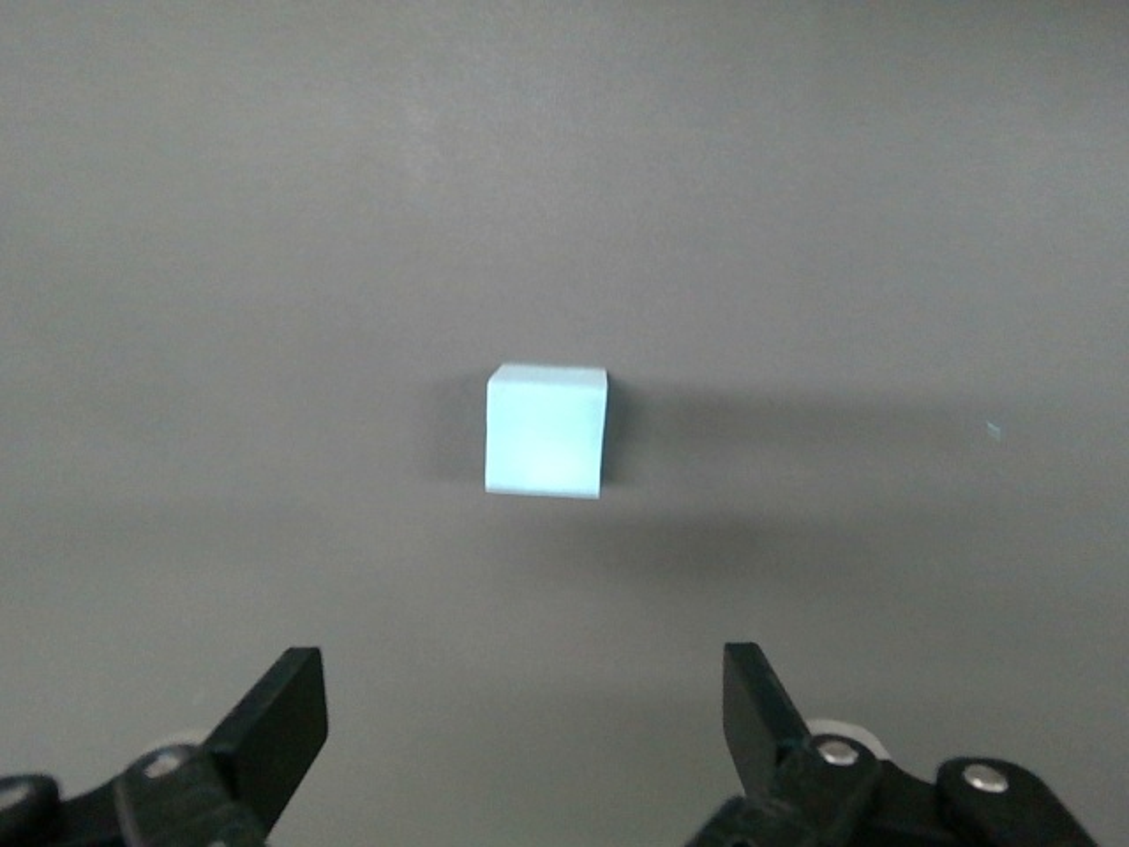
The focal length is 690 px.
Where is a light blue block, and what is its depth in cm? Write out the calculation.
Pixel: (547, 413)
Edge pixels: (487, 427), (602, 433)
Size in pixels = √((602 − 487)² + (433 − 427)²) = 115 px
Physical size ≈ 5.8 cm
Depth = focal length × physical size / size in pixels = 690 × 5.8 / 115 = 34.8 cm
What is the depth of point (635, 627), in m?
0.447
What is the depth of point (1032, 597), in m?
0.429
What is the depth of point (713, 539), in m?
0.429
